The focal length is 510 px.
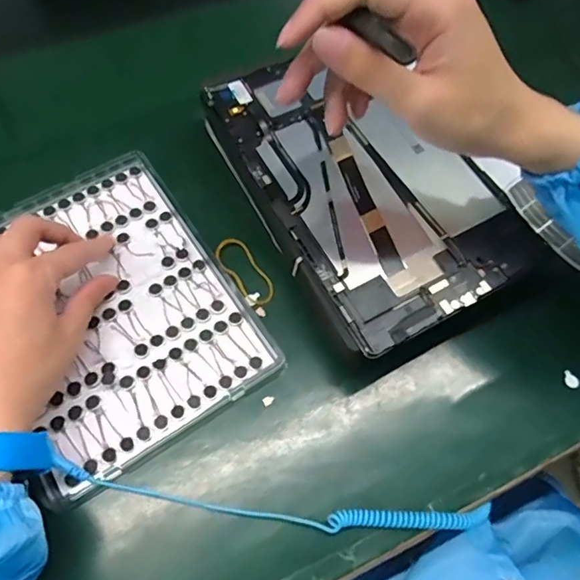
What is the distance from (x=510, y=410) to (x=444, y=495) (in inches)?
3.05

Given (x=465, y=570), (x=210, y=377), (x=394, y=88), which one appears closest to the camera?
(x=394, y=88)

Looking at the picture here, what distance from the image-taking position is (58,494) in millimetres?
305

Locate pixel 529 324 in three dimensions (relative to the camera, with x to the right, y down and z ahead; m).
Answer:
(0.173, 0.025, 0.370)

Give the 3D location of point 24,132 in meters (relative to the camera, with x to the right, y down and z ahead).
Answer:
(-0.268, -0.159, 0.518)

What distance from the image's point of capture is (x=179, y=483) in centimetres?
31.7

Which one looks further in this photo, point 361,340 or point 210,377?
point 210,377

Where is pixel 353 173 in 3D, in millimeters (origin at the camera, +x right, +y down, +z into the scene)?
(45, -83, 364)

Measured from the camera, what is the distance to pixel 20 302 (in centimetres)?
28.2

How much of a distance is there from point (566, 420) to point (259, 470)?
0.694ft

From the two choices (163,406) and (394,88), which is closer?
(394,88)

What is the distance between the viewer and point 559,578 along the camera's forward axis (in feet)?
1.261

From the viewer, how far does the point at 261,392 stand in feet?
1.133

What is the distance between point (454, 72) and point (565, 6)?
425 mm

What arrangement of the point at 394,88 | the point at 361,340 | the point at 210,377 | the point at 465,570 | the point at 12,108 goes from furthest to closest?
the point at 12,108, the point at 465,570, the point at 210,377, the point at 361,340, the point at 394,88

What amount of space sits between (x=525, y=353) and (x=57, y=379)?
324 mm

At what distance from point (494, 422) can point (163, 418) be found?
0.721 ft

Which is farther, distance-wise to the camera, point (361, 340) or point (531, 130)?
point (361, 340)

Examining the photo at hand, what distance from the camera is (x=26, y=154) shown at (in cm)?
52.0

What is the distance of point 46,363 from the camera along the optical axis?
11.69 inches

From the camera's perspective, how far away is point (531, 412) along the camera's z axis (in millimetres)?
352

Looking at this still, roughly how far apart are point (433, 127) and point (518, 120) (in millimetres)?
46

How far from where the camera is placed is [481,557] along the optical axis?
0.394m
